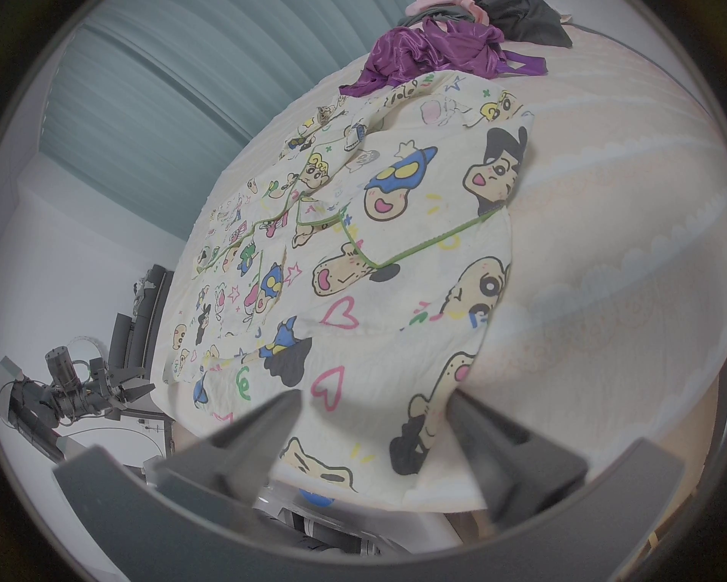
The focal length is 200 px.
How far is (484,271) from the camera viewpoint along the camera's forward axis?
0.09 metres

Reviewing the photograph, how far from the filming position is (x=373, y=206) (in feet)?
0.38

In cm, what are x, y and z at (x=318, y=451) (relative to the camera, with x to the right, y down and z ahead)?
(-2.4, 8.6, 8.6)

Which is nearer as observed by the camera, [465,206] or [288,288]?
[465,206]

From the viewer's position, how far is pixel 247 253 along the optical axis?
0.22 m

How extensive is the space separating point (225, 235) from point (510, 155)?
16.99 inches

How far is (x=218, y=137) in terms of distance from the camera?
3.327 feet

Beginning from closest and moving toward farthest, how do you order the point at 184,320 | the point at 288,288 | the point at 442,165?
1. the point at 442,165
2. the point at 288,288
3. the point at 184,320

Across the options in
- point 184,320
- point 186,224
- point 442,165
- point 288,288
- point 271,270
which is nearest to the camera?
point 442,165

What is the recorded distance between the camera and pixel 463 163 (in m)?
0.09

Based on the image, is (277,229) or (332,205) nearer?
(332,205)

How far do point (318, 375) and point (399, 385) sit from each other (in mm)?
46

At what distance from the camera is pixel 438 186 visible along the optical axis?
0.318 ft

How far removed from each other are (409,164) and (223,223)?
45.8 centimetres

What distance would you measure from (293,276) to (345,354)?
90 mm

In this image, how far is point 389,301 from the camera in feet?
0.34

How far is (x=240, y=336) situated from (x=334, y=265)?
12.8cm

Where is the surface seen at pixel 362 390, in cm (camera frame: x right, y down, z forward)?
(-0.1, 4.7, 8.7)

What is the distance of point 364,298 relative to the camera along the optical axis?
0.365ft

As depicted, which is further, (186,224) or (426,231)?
(186,224)

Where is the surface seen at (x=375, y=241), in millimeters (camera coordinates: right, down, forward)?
(8, -30, 118)

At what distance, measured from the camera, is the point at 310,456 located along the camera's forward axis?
0.09 metres

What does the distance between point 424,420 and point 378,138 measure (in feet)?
0.78
